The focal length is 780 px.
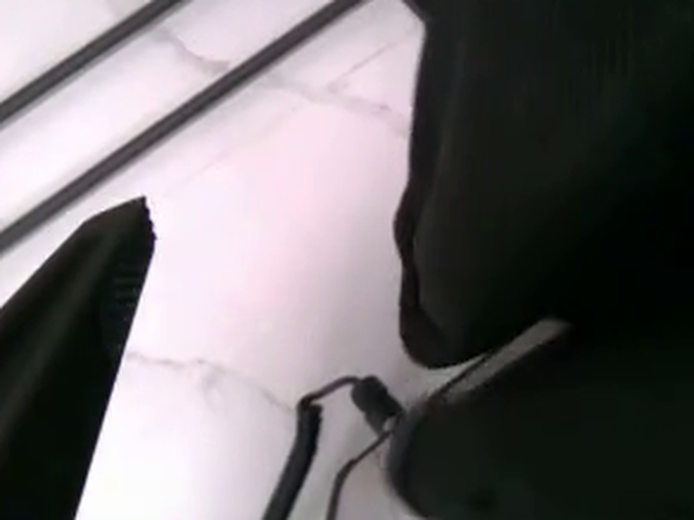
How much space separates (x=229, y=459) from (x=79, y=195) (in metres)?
0.342

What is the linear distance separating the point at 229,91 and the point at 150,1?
0.164m

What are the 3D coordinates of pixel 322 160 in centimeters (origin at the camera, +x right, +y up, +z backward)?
(-2.6, 11.1, -86.5)

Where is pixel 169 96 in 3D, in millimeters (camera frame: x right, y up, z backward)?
(-206, 192, -915)

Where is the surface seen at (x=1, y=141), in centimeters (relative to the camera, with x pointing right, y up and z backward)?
(-40.1, 13.9, -91.8)

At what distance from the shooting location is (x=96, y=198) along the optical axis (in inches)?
34.37

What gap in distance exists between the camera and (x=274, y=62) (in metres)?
0.906

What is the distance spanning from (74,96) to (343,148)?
13.00 inches

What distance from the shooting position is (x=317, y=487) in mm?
739

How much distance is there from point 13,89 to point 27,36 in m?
0.073

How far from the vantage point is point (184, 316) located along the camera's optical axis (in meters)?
0.830

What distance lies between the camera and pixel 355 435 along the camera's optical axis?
0.760 meters

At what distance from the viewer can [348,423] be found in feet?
2.517

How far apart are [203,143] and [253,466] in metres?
0.361

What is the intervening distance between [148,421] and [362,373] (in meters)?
0.223

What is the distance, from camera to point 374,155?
0.860 metres

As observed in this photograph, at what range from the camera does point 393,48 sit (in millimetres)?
896

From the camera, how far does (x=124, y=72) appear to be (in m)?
0.928
